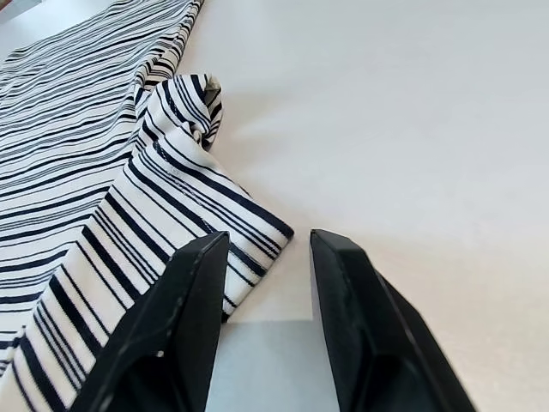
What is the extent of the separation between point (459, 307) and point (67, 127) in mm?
278

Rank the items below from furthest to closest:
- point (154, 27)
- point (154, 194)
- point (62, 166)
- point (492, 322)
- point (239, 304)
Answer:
point (154, 27), point (62, 166), point (154, 194), point (239, 304), point (492, 322)

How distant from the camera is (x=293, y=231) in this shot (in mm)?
111

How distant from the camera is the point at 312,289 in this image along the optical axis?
0.100 meters

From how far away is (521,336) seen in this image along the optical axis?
0.251 feet

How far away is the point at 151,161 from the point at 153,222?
3.9cm

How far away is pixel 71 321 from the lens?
114 mm

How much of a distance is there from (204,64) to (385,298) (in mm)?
206

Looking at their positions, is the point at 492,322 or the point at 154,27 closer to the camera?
the point at 492,322

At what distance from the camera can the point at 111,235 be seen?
0.134 m

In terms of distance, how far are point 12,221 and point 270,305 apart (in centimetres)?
18.8

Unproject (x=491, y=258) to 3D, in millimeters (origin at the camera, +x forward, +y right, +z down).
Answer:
(87, 73, 13)

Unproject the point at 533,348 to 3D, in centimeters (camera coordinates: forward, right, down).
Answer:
(7.4, 7.6, 3.7)

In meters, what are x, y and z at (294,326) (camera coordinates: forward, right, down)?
(0.095, 0.008, 0.038)

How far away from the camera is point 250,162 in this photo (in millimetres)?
134

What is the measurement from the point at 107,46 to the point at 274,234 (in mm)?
298

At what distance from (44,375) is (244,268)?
0.303 feet

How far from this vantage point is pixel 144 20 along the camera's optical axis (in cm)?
27.2

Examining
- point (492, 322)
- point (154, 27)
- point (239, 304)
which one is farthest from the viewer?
point (154, 27)

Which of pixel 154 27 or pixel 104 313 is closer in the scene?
pixel 104 313

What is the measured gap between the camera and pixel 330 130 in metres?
0.131

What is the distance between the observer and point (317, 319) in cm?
9.5

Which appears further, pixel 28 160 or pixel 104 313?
pixel 28 160
